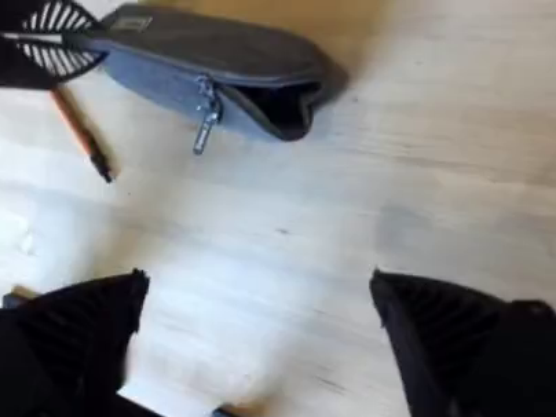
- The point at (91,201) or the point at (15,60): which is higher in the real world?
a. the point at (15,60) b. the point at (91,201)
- a.
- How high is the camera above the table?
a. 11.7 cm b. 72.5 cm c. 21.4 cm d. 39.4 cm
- d.
